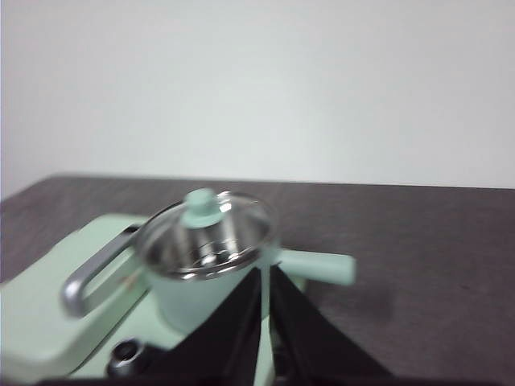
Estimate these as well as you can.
Q1. Which direction and how far sideways to align the fingertips with the chrome handle? Roughly is fine.
A1. Left 20 cm

Q2. What is the remaining forward travel for the fingers to reach the chrome handle? Roughly is fine.
A2. 21 cm

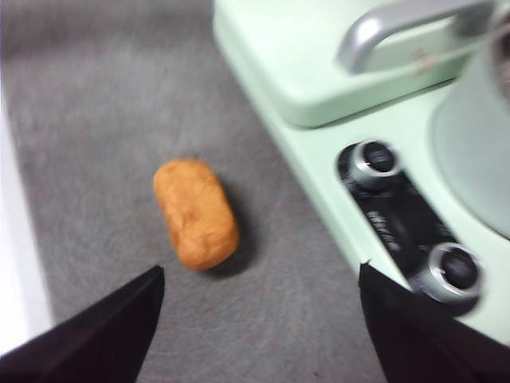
Q3. Which direction and how far sideways to align the fingertips with the potato? Roughly is fine.
A3. Left 5 cm

Q4. What is the remaining forward travel for the fingers to reach the chrome handle? Roughly is fine.
A4. 17 cm

